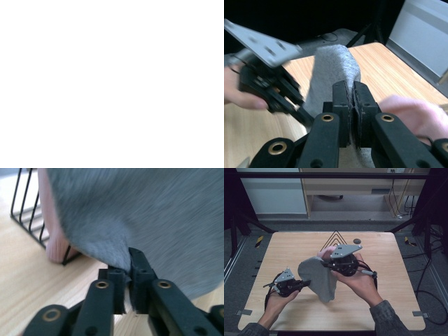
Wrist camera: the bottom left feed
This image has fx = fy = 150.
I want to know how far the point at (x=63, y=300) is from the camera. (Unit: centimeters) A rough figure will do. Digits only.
19
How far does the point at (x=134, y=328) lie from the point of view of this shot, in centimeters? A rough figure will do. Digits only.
18
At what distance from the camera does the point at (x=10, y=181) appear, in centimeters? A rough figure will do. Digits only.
37
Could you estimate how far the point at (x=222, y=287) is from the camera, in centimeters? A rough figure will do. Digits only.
24
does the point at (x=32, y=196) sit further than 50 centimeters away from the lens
Nope.
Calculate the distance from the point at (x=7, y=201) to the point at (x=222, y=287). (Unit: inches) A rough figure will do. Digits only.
17
